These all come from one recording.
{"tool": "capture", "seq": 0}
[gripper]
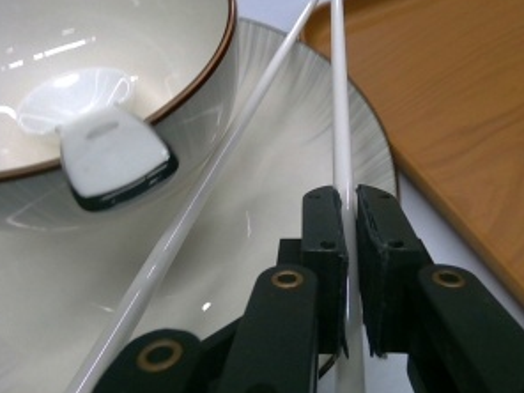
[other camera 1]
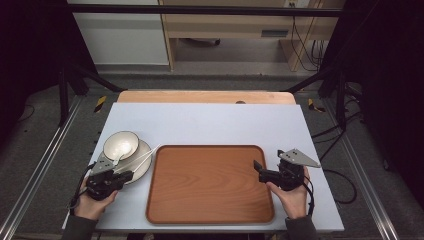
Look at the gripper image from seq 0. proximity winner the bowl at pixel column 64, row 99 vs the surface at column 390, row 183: The surface at column 390, row 183
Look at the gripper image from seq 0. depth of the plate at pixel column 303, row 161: 163 mm
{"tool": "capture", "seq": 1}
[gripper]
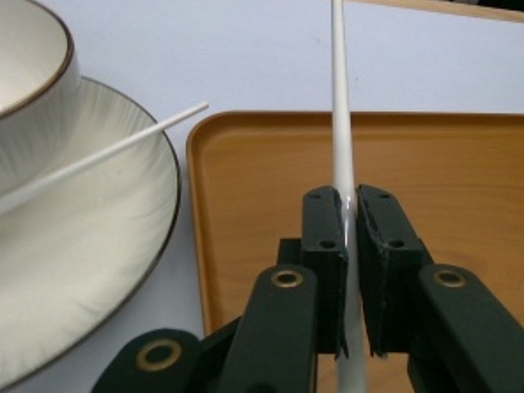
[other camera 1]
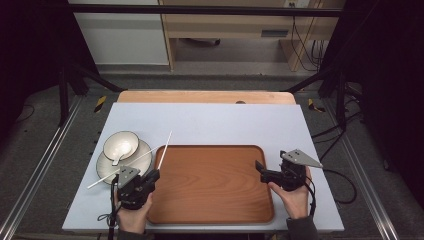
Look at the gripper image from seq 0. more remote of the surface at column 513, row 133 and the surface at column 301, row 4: The surface at column 301, row 4
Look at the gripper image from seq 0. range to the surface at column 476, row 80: 192 mm
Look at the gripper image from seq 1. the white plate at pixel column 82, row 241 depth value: 182 mm
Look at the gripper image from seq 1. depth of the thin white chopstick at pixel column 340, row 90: 144 mm
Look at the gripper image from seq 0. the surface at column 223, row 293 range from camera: 138 mm
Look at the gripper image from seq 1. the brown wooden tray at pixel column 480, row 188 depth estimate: 249 mm
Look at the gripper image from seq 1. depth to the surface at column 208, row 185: 218 mm
